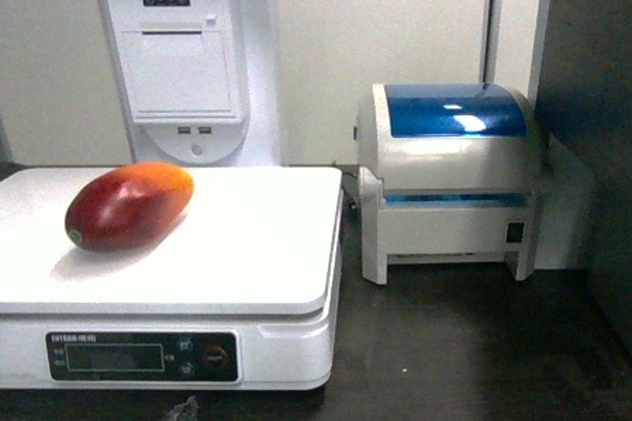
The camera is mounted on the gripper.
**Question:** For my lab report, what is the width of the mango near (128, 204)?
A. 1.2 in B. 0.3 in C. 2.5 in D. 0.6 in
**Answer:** C. 2.5 in

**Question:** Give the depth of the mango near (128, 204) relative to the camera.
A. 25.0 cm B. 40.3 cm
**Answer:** B. 40.3 cm

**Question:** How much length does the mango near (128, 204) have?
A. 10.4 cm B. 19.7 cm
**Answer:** A. 10.4 cm

